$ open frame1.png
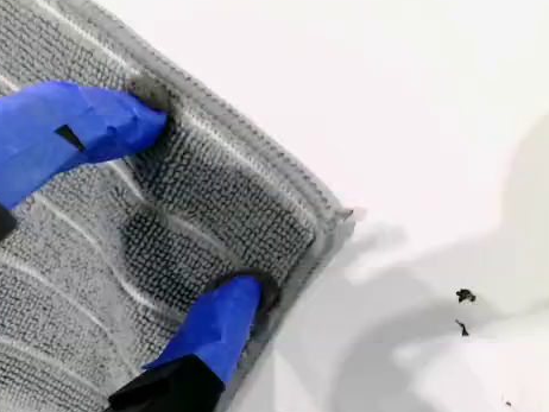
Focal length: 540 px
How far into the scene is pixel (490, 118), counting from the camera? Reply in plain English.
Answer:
12.0 centimeters.
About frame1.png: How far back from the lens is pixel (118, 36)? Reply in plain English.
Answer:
Depth: 13.5 centimeters.
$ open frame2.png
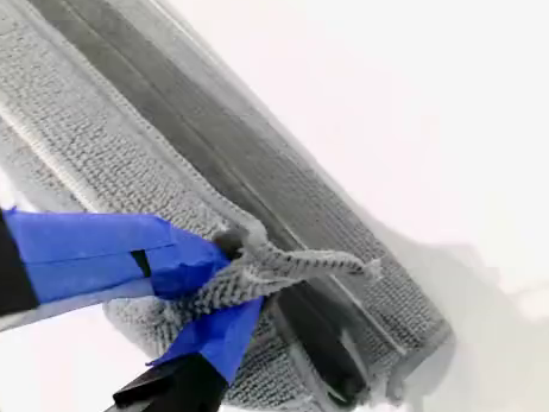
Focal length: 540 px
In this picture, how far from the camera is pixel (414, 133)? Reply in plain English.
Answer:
18.6 centimeters or so.
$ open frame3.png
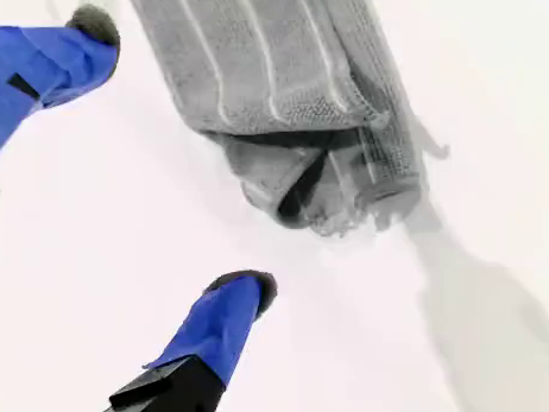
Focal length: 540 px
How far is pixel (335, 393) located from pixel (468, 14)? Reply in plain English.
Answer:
Straight line: 18.5 centimeters.
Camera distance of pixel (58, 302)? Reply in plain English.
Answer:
Maybe 38.2 centimeters.
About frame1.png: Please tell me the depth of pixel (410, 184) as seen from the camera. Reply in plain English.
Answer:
Around 13.2 centimeters.
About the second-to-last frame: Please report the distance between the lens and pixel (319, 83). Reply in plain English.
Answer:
19.9 centimeters from the camera.
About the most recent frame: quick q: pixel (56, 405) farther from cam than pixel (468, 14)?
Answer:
Yes
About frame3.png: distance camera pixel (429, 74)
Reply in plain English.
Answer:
Estimated at 21.5 centimeters.
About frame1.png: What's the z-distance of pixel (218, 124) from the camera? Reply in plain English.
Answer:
It's 13.1 centimeters away.
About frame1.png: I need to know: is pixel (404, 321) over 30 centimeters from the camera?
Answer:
No
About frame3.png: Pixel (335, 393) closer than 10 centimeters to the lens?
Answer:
No
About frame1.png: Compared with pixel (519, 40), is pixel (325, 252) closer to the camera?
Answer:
No
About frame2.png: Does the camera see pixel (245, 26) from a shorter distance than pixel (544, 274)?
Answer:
No
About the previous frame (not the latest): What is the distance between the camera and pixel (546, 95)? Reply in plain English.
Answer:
Estimated at 16.5 centimeters.
